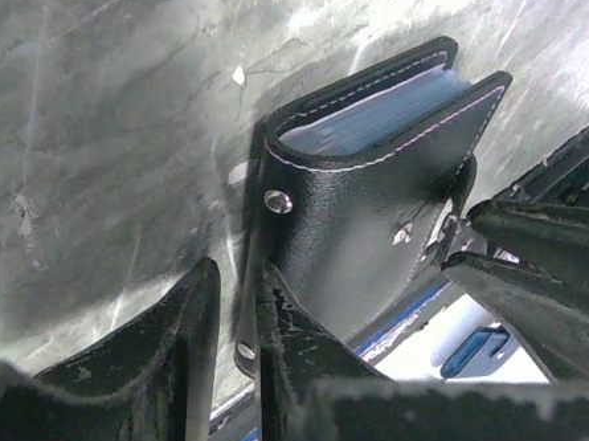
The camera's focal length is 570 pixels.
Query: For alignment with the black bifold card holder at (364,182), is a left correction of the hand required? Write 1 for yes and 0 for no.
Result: 0
